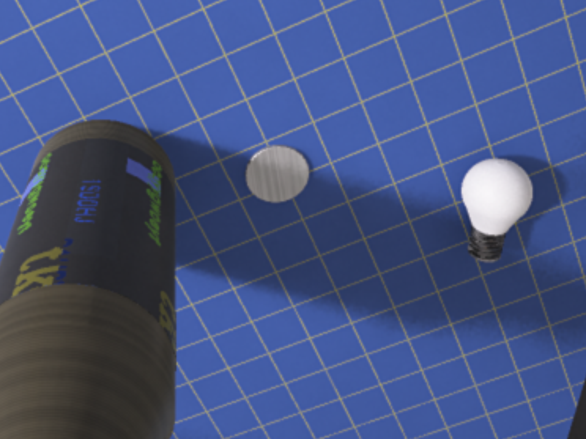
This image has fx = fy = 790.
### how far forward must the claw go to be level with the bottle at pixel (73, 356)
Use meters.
Roughly 0.060 metres.

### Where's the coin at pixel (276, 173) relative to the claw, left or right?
Right.

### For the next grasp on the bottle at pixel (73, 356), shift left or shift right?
Left.

